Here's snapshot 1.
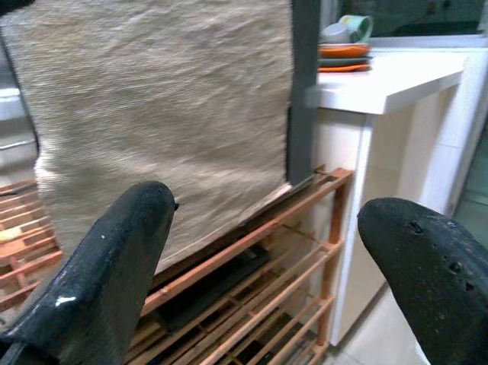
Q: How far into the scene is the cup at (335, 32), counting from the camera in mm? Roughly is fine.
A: Roughly 927 mm
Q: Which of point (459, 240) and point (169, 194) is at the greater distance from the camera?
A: Point (169, 194)
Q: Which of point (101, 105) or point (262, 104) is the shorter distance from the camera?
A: Point (101, 105)
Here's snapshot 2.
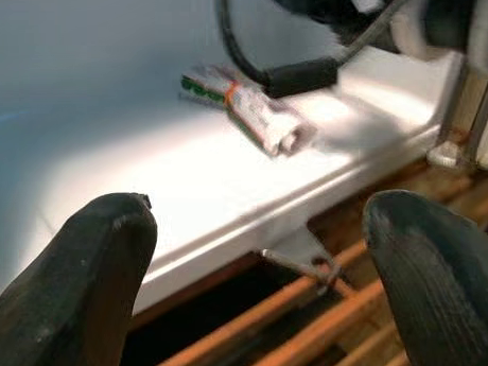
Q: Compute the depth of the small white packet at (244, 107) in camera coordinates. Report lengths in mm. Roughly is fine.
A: Roughly 348 mm
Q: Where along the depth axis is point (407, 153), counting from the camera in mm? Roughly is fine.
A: Roughly 371 mm
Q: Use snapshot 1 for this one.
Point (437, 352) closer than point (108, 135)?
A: Yes
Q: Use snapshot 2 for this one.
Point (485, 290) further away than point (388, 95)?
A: No
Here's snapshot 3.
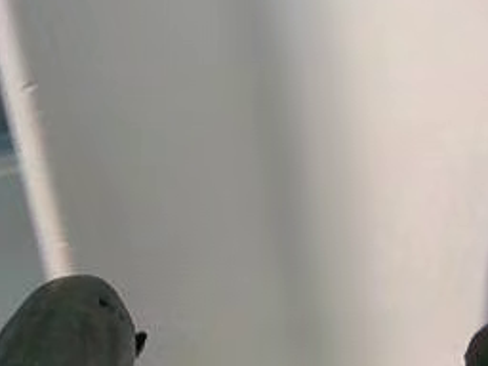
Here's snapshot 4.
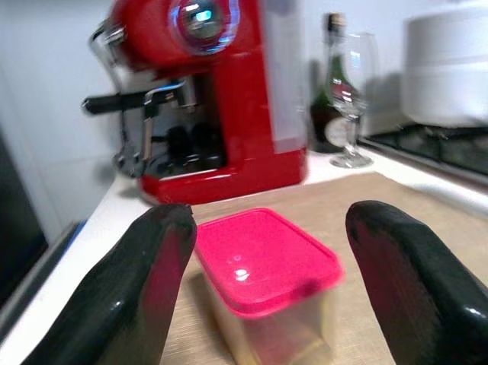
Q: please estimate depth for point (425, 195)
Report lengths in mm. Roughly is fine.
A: Roughly 358 mm
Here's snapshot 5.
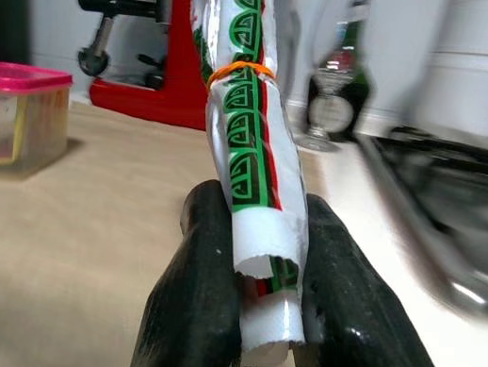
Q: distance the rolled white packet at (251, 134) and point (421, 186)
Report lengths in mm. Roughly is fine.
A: Roughly 322 mm
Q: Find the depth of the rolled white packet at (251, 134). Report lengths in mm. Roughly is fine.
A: Roughly 76 mm
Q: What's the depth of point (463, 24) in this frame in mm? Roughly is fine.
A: Roughly 435 mm
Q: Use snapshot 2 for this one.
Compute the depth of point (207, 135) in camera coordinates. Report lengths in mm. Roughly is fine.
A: Roughly 342 mm
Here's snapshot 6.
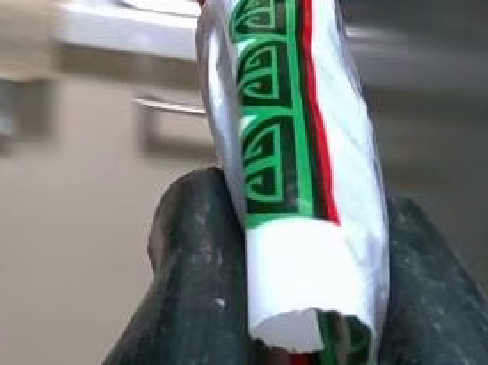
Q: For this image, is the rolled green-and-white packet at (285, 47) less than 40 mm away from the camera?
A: No
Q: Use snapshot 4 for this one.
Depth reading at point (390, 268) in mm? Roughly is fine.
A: Roughly 75 mm
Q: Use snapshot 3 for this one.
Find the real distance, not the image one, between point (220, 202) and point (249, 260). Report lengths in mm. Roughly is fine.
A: Roughly 17 mm
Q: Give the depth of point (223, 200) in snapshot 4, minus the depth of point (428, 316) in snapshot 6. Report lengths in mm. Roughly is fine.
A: 356 mm
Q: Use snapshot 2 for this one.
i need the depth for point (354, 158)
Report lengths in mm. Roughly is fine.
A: Roughly 332 mm
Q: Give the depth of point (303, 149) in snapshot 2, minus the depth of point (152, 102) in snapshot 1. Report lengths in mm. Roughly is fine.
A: 44 mm
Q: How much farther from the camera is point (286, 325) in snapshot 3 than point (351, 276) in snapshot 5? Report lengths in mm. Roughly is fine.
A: 143 mm
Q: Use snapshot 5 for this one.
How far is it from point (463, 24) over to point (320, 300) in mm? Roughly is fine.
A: Roughly 483 mm
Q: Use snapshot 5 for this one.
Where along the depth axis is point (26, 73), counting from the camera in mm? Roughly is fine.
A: Roughly 260 mm
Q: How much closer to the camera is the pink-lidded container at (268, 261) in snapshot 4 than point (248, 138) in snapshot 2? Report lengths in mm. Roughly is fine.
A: 178 mm
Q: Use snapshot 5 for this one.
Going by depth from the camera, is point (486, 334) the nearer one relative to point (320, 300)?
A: No
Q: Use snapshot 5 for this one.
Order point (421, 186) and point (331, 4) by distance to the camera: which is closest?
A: Point (421, 186)
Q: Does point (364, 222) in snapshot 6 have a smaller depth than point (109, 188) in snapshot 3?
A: Yes
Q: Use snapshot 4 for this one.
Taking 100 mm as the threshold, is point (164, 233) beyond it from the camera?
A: No
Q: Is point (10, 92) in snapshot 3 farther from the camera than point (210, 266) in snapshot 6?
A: Yes
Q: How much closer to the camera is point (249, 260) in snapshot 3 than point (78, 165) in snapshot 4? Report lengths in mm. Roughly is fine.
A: 367 mm
